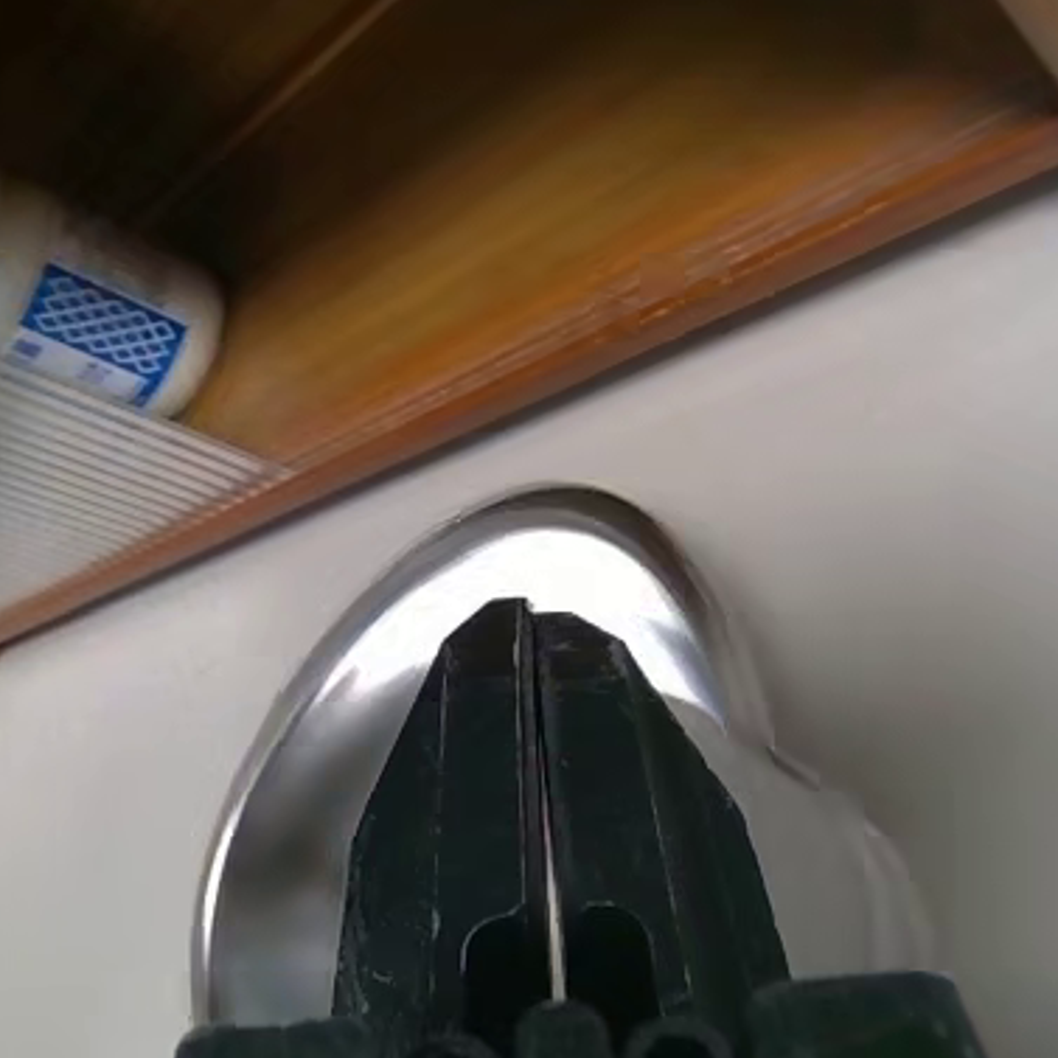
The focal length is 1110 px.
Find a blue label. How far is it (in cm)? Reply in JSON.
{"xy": [74, 312], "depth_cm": 34.0}
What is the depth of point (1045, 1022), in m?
0.156
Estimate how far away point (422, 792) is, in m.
0.083
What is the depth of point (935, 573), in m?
0.187
